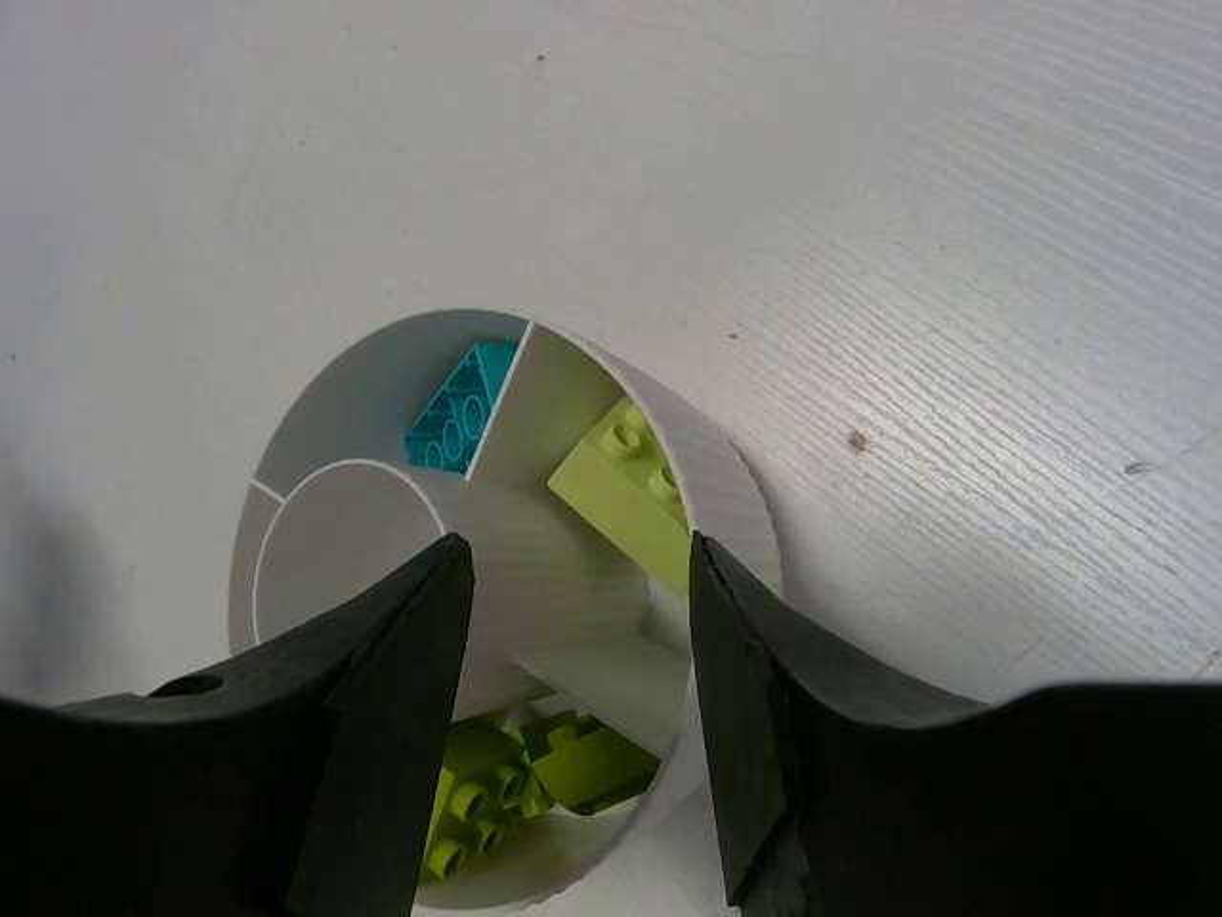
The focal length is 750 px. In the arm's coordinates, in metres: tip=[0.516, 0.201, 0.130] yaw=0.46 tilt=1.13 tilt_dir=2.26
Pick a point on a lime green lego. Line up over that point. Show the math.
Lime green lego: pixel (617, 478)
Going straight down, the gripper lands at: (666, 565)
Gap right in the image: about -0.010 m
Gap up in the image: about 0.022 m
Image right, in the arm's axes = (cos(yaw), sin(yaw)) = (cos(0.46), sin(0.46)) = (0.896, 0.444)
Image up, in the arm's axes = (-sin(yaw), cos(yaw)) = (-0.444, 0.896)
Move = gap right * image right + gap up * image up = -0.010 * (0.896, 0.444) + 0.022 * (-0.444, 0.896) = (-0.019, 0.015) m
Goal = tip + move = (0.516, 0.201) + (-0.019, 0.015) = (0.497, 0.216) m
Distance to move = sqrt((-0.019)^2 + 0.015^2) = 0.024 m
Already lined up (within 0.02 m)? 0.024 >= 0.02, so no
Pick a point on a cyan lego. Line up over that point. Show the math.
Cyan lego: pixel (443, 438)
Going straight down, the gripper lands at: (666, 565)
Gap right in the image: about -0.076 m
Gap up in the image: about 0.041 m
Image right, in the arm's axes = (cos(yaw), sin(yaw)) = (cos(0.46), sin(0.46)) = (0.896, 0.444)
Image up, in the arm's axes = (-sin(yaw), cos(yaw)) = (-0.444, 0.896)
Move = gap right * image right + gap up * image up = -0.076 * (0.896, 0.444) + 0.041 * (-0.444, 0.896) = (-0.086, 0.003) m
Goal = tip + move = (0.516, 0.201) + (-0.086, 0.003) = (0.430, 0.204) m
Distance to move = sqrt((-0.086)^2 + 0.003^2) = 0.086 m
Already lined up (within 0.02 m)? 0.086 >= 0.02, so no
